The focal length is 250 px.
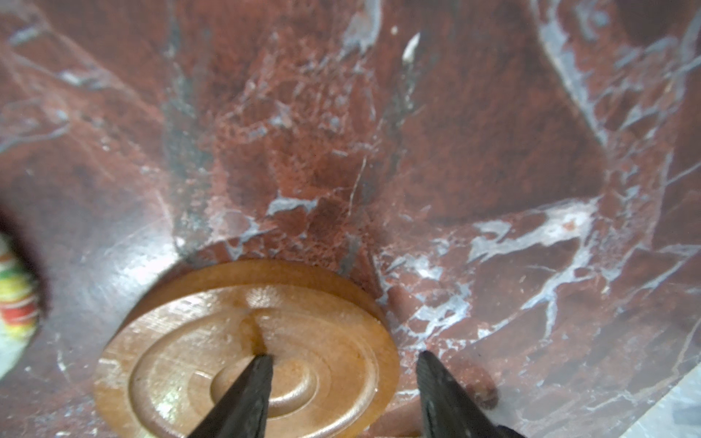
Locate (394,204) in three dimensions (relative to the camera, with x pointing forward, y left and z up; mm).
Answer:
(78, -17, 5)

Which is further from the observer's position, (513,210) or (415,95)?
(513,210)

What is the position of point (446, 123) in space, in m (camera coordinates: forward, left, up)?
(0.069, -0.030, 0.025)

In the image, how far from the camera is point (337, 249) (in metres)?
0.083

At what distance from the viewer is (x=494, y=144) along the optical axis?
0.245ft

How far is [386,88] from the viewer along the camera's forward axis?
0.206 feet

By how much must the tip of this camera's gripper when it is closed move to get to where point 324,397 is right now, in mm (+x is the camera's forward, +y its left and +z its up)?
(12, 6, -21)

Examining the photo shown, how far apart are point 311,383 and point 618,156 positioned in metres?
0.136

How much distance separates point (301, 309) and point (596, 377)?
206 millimetres

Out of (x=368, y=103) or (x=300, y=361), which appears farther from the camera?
(x=300, y=361)

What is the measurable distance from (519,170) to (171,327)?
11.8cm

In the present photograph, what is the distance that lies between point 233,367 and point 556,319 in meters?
0.150

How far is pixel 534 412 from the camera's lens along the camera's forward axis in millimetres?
169

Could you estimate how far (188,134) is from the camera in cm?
6.0

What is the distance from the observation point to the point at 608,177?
0.087m

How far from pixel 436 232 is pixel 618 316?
129mm

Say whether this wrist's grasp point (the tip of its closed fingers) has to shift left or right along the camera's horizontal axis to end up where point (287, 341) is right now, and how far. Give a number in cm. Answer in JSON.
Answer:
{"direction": "left", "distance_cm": 1.8}

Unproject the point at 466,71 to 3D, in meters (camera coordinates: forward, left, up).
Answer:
(0.064, -0.032, 0.036)

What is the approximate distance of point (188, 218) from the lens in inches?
2.75

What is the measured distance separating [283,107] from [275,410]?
112mm

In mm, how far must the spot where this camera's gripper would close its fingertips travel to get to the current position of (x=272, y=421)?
45

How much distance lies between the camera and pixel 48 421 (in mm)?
97

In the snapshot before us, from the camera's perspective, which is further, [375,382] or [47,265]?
[375,382]

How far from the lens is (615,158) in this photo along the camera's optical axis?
3.31 inches

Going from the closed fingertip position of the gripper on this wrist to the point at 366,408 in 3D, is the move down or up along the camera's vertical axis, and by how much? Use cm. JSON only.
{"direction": "down", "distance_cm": 2.9}
